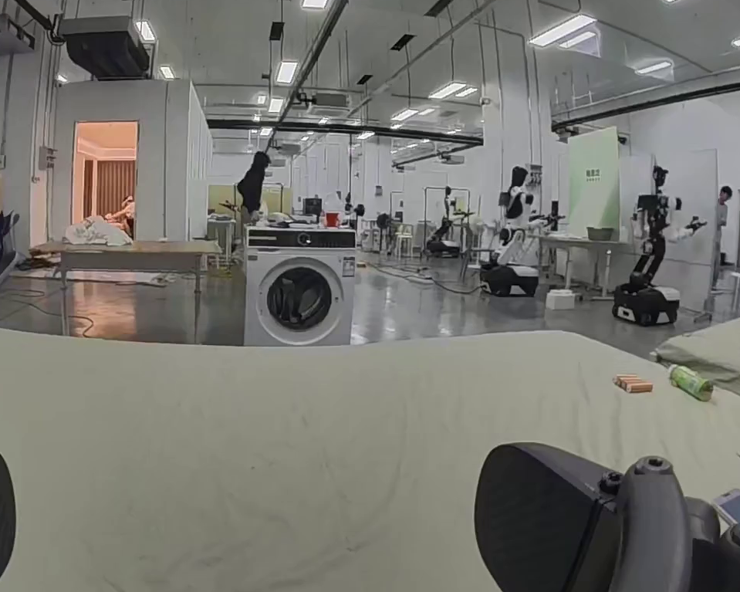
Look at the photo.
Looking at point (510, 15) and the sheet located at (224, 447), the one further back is point (510, 15).
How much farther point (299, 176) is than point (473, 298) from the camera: 3.16 meters.
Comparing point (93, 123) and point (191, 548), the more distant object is point (93, 123).
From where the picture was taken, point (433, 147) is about 8.94 meters away.
